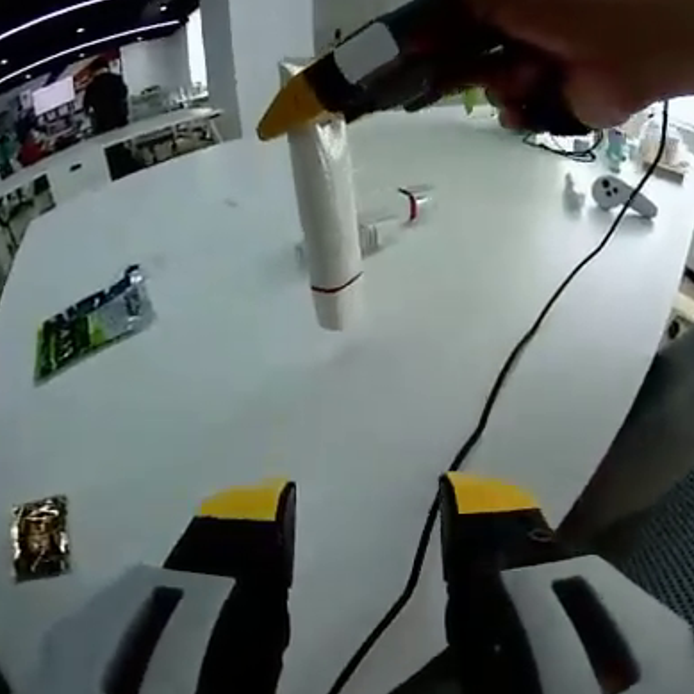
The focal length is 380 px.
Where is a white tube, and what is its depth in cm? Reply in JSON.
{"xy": [318, 147], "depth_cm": 20.7}
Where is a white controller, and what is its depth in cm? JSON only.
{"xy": [612, 191], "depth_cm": 52.3}
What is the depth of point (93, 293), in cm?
39.4
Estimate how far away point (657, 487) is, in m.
0.165
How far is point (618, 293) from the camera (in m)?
0.350
